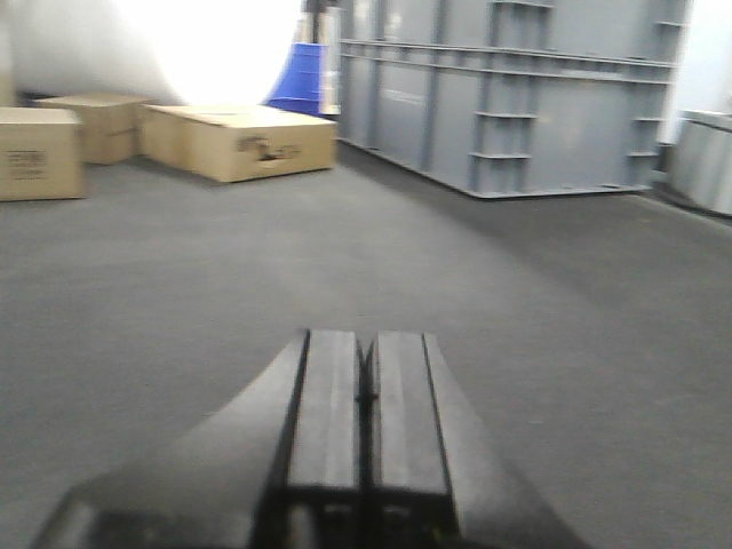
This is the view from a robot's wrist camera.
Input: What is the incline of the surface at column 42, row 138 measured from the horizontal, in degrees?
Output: 86
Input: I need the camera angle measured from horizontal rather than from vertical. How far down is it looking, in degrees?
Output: 22
